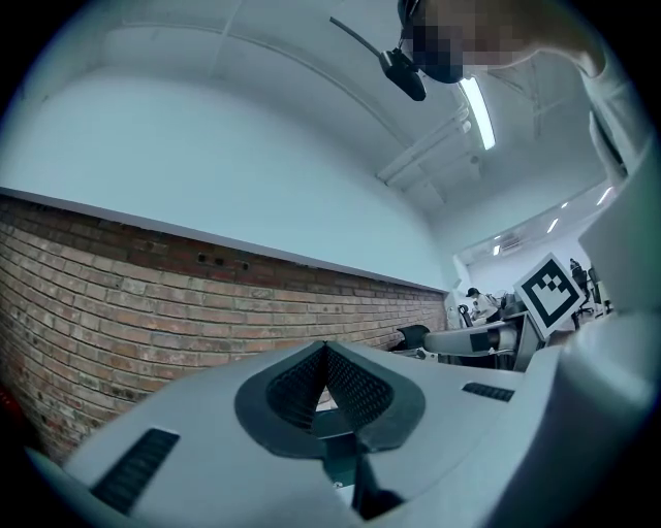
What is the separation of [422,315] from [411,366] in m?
2.026

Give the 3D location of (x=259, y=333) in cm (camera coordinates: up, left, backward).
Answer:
(-30.9, 30.8, -62.1)

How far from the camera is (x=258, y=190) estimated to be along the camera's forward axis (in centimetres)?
70.4

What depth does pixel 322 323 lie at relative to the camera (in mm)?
837

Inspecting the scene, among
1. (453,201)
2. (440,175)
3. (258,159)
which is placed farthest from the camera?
(453,201)

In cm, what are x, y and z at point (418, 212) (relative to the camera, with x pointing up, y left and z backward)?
(100.0, -174.2, -272.4)

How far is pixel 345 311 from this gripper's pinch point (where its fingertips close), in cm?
89.6

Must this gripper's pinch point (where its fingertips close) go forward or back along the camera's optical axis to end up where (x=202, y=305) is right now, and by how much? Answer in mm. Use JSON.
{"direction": "forward", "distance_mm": 406}

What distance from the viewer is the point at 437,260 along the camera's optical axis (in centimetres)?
246.5

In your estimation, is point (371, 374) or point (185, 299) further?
point (185, 299)

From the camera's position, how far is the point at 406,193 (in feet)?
8.474

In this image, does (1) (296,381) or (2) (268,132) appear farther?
(2) (268,132)

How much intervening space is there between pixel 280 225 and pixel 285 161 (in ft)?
1.730

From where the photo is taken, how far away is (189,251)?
539mm

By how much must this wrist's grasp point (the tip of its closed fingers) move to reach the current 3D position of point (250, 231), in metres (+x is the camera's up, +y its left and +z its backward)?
(0.192, 0.344, -0.504)

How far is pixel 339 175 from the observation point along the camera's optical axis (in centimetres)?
124.7

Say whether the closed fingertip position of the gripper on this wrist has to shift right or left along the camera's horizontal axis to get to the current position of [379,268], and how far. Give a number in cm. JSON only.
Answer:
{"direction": "right", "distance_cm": 36.2}

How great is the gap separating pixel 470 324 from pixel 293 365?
10.879 ft

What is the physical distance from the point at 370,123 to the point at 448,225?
2.476 m

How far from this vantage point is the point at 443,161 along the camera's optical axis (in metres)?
1.936

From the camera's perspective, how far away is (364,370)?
7.0 cm

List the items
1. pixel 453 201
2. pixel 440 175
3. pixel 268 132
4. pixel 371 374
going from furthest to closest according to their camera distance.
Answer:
1. pixel 453 201
2. pixel 440 175
3. pixel 268 132
4. pixel 371 374

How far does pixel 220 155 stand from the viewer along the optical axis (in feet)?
2.017

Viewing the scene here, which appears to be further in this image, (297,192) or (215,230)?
(297,192)

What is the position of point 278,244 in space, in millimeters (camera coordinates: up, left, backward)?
(86, 230, -679)

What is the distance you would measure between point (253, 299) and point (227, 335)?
191mm

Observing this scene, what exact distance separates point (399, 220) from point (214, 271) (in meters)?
1.904
